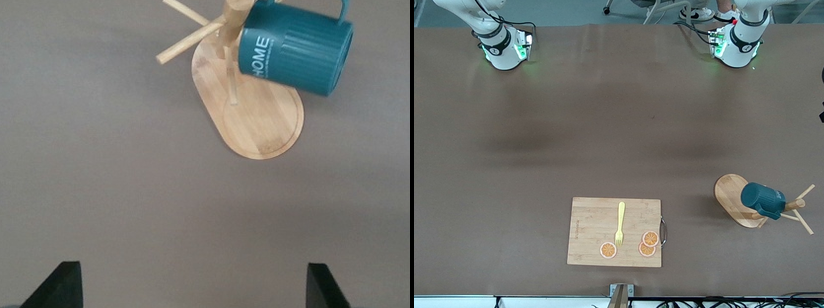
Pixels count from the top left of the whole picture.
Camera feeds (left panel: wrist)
offset fingertips→the cup at pixel 294,48, gripper frame, all three axes
I need it in inches. Digits only. Use signs: + is left and up and forward.
Answer:
[-2.9, 4.9, 6.7]
